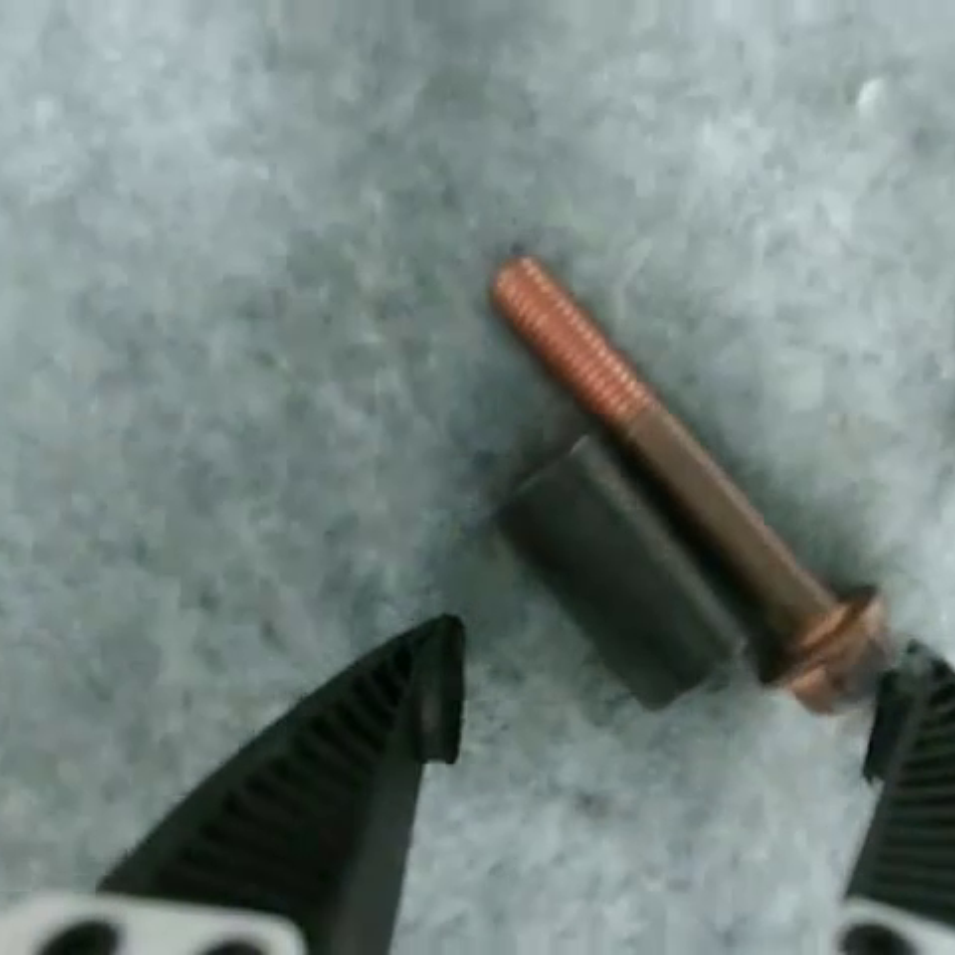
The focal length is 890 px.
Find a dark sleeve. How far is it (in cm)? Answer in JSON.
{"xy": [619, 575], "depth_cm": 11.1}
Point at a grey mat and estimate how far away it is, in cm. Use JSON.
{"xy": [112, 301], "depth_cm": 12.1}
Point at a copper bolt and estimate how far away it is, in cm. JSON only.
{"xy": [669, 464], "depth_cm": 11.8}
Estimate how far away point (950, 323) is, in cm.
13.1
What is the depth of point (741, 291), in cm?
12.9
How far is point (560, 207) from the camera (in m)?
0.13
